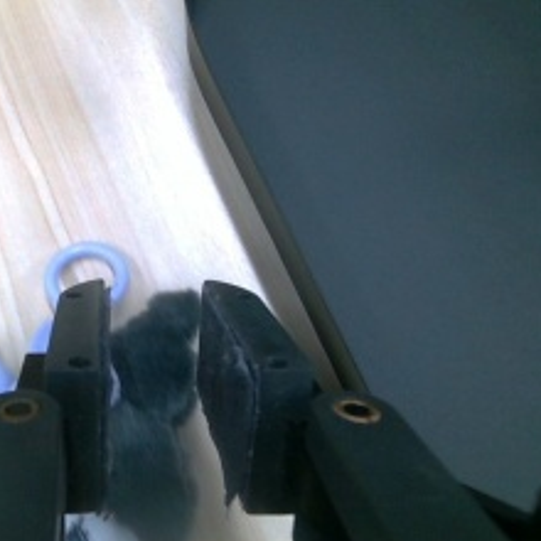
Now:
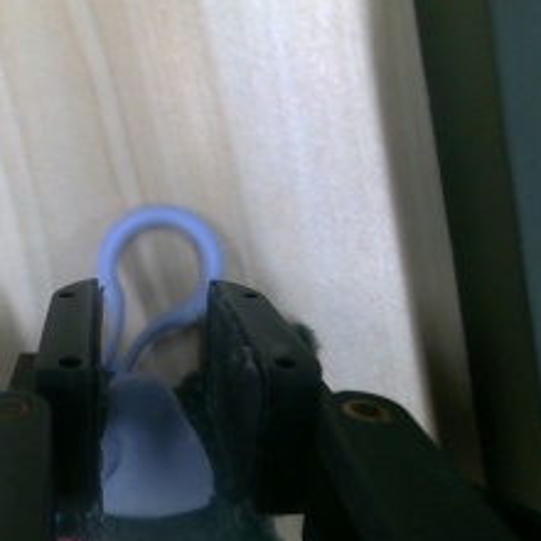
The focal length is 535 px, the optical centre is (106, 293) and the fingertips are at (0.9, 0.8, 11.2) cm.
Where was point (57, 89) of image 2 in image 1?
[12, 189]
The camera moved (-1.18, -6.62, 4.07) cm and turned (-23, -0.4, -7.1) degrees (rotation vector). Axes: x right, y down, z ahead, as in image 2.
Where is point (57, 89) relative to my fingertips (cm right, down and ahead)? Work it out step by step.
Match in image 1: (12, 189)
Lens distortion: small
Corrected for the turn = (12, 189) rotated by (23, 0.4, 7.1) degrees = (30, -81)
Disparity in y = -81 - 89 = -170 px
Pixels from centre = -81 - 293 = -374 px
Depth = (focal length · move down - pixels from centre · move ahead) / disparity = (535 · (-6.62) - (-374) · 4.07) / (-170) = (-3541.7 - (-1522.18)) / (-170) = -2019.52 / (-170) = 11.9 cm
Right of the camera = (x - centre x) · depth / focal length = (57 - 106) · 11.9 / 535 = -1.1 cm
Down from the camera = (y - centre y) · depth / focal length = (89 - 293) · 11.9 / 535 = -4.5 cm
From the fingertips = (right, down, depth) - fingertips = (-1.1, -4.5, 11.9) - (0.9, 0.8, 11.2) = (-2.0, -5.3, 0.7) cm
If I closed now, would that point be between the fingertips? no
